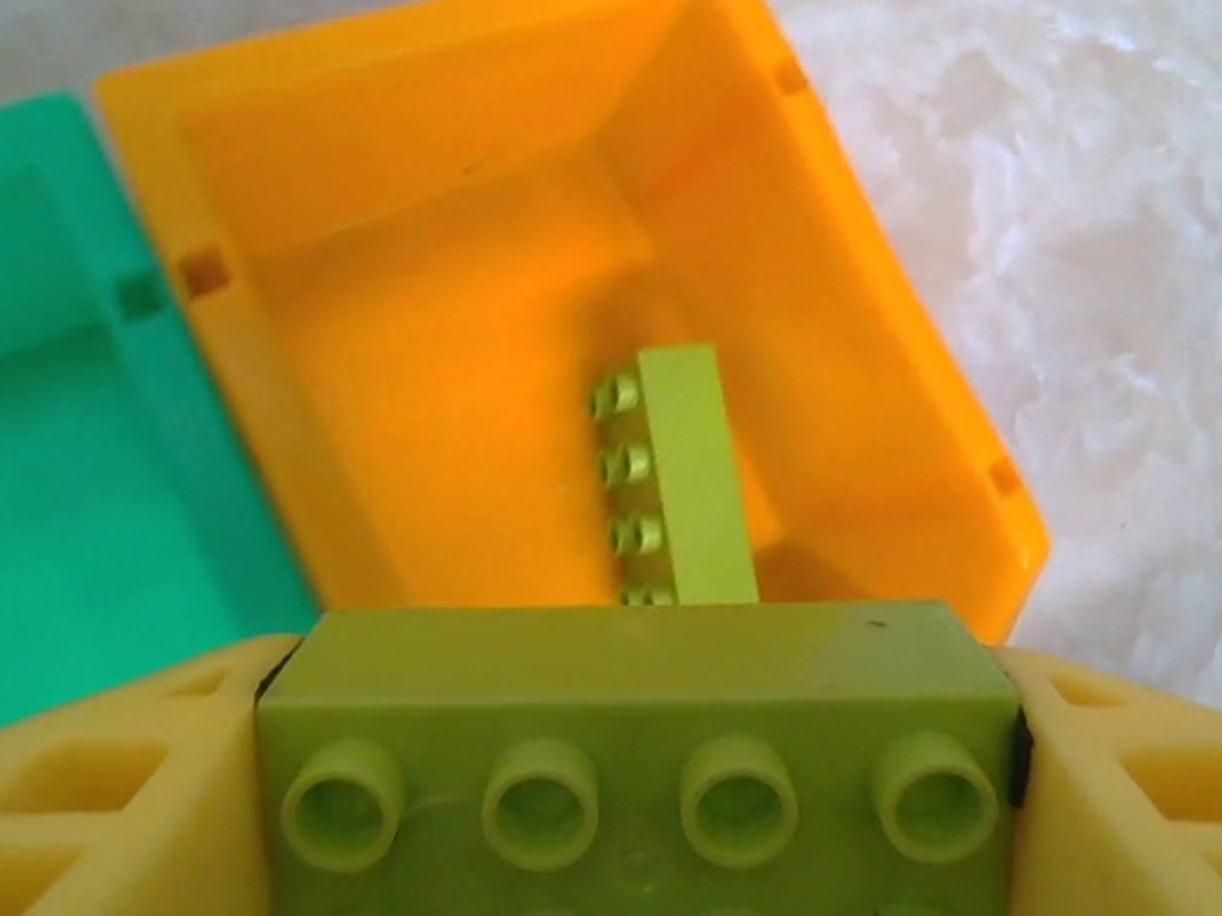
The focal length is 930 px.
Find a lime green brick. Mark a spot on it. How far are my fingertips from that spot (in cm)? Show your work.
Where the fingertips would meet: at (642, 696), depth ≈ 9.4 cm
Lime green brick: at (646, 717), depth ≈ 7.4 cm
Ahead = object depth - fingertip depth = 7.4 - 9.4 = -2.0 cm
Right of the fingertips ≈ 0.0 cm
Down from the fingertips ≈ -0.6 cm
Distance = √(ahead² + right² + down²) = √((-2.0)² + 0.0² + (-0.6)²) = 2.1 cm
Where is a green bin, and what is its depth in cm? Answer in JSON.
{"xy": [15, 399], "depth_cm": 19.4}
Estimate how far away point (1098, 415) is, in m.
0.29
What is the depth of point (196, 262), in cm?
14.1
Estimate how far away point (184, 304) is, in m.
0.14
